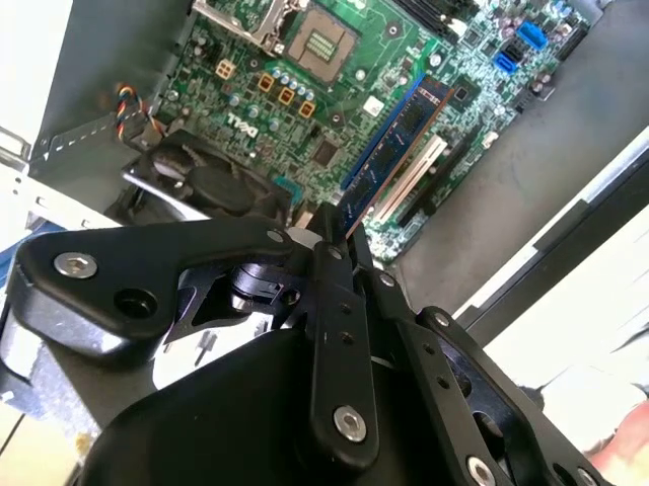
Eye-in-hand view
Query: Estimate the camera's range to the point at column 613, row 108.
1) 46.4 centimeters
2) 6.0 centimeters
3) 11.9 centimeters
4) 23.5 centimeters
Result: 4)
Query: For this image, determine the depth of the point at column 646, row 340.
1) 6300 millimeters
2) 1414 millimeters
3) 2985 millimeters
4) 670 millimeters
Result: 4)
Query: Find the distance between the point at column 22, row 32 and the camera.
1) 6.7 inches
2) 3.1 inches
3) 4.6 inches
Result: 1)
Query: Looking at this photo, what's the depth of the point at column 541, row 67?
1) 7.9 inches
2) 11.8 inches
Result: 2)
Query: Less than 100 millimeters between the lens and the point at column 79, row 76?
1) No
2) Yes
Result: 1)
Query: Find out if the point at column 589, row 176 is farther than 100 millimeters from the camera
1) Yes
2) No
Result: 1)
